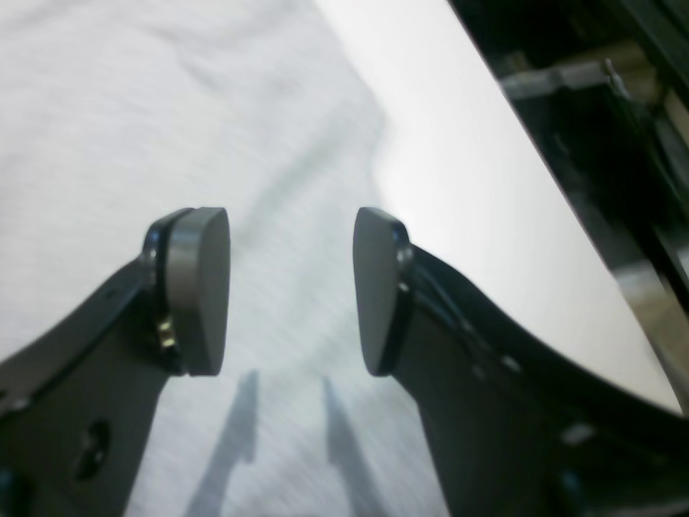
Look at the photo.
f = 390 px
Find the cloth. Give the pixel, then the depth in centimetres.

(31, 143), 25 cm

